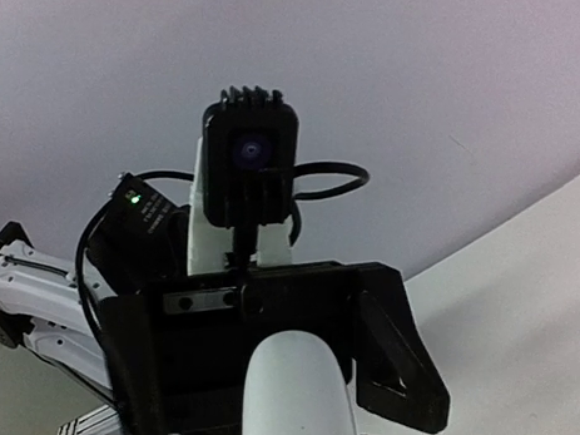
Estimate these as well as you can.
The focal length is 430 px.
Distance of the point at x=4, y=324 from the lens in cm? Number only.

37.0

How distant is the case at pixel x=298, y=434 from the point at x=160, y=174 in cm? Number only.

49.2

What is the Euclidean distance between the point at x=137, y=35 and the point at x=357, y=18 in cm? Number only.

25.5

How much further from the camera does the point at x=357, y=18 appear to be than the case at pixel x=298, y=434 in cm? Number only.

39.6

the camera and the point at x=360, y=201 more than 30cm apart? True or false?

true

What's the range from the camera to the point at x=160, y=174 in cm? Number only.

52.6

